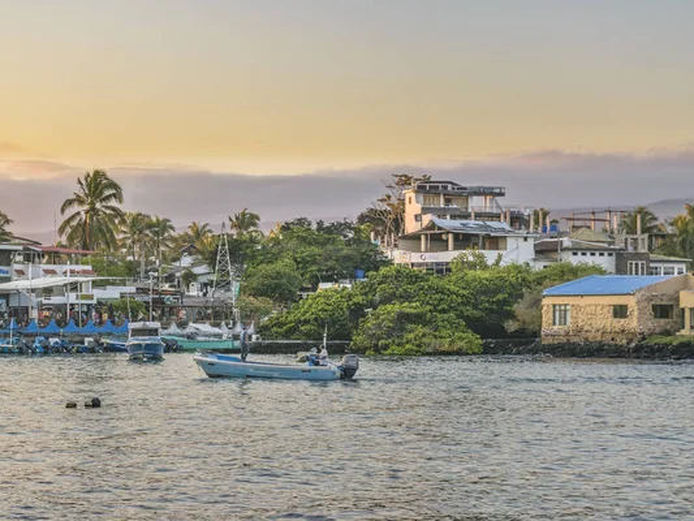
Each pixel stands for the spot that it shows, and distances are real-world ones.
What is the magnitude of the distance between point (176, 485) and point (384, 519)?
645 cm

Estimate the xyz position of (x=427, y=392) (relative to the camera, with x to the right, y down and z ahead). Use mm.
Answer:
(3827, 6267, 56872)

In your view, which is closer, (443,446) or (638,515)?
(638,515)

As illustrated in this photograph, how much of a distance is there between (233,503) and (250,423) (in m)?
15.8

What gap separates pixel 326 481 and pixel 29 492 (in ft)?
24.1

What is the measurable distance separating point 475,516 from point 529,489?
3691 mm

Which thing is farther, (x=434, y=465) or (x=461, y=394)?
(x=461, y=394)

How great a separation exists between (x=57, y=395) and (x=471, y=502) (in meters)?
32.0

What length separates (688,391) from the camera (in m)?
56.1

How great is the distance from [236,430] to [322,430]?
297 centimetres

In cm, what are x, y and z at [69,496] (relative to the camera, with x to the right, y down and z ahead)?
(-659, 562, 2845)

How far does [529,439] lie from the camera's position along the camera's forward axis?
39.1 meters

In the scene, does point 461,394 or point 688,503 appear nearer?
point 688,503

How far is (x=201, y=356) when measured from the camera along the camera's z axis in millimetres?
65757

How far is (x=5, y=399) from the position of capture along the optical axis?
53.1 metres

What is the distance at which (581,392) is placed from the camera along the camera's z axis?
5624 centimetres

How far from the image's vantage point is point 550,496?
28.5 m

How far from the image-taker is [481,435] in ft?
132

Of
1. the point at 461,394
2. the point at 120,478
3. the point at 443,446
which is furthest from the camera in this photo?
the point at 461,394

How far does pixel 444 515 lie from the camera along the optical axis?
86.7ft

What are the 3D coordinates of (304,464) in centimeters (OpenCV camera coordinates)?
(-120, 569, 3346)

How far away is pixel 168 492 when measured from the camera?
94.7ft

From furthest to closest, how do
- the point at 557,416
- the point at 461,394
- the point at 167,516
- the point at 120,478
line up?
1. the point at 461,394
2. the point at 557,416
3. the point at 120,478
4. the point at 167,516
